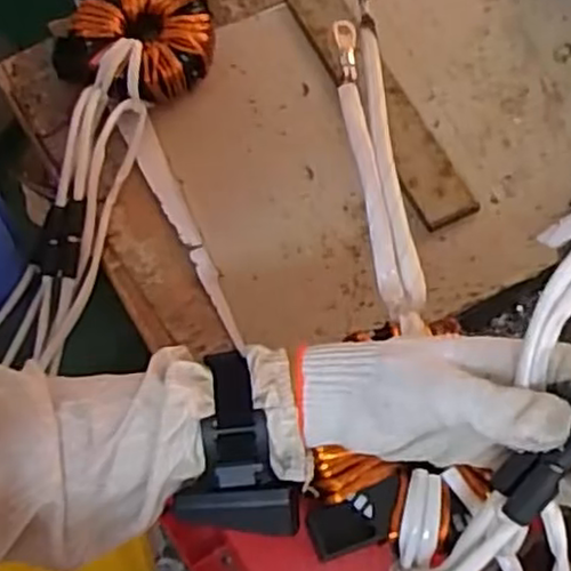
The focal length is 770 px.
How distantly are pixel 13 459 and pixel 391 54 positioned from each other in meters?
0.569

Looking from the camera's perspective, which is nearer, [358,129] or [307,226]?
[358,129]

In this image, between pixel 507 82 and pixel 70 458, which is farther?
pixel 507 82

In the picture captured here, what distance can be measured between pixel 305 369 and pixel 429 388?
7.0cm

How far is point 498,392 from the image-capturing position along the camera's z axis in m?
0.367

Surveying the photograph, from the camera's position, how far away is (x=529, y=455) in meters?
0.369

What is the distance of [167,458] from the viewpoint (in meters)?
0.396

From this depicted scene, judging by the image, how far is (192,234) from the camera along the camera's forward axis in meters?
0.708

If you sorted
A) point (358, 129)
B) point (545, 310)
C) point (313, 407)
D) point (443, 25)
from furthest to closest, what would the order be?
1. point (443, 25)
2. point (358, 129)
3. point (313, 407)
4. point (545, 310)

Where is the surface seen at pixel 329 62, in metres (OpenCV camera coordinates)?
(0.044, -0.224, 0.781)

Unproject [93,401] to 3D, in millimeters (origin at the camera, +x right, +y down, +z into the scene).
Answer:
(-103, 62, 403)

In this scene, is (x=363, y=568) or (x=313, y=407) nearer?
(x=313, y=407)

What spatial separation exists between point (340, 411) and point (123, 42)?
47.9cm

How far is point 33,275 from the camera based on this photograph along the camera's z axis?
71.0cm

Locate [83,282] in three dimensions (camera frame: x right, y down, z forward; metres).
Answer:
(-0.181, -0.003, 0.681)

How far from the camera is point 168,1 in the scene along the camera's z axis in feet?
2.476

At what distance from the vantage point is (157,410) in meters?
0.407

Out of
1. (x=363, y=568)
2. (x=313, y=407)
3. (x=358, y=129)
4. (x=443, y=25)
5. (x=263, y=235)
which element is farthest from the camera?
(x=443, y=25)

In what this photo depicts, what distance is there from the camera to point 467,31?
80.7 cm

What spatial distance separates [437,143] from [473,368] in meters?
0.397

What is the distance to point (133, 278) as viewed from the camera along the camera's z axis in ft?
2.279

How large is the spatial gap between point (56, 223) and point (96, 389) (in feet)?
0.992
